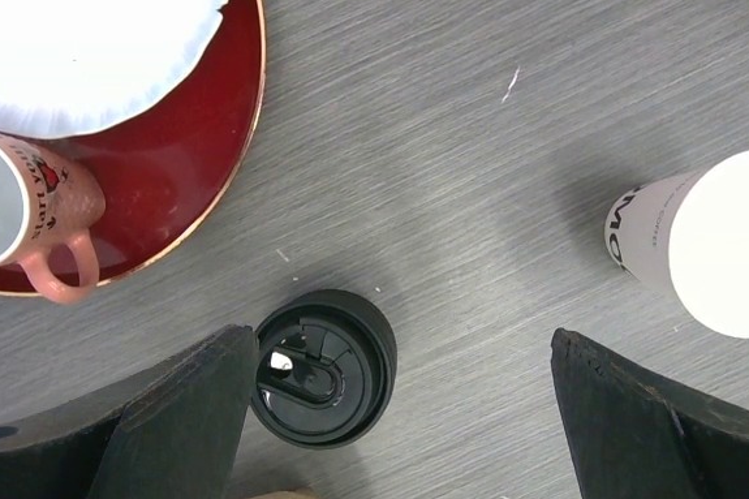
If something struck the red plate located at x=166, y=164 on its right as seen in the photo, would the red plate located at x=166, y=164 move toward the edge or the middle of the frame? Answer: the edge
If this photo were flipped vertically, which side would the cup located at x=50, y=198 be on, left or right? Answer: left
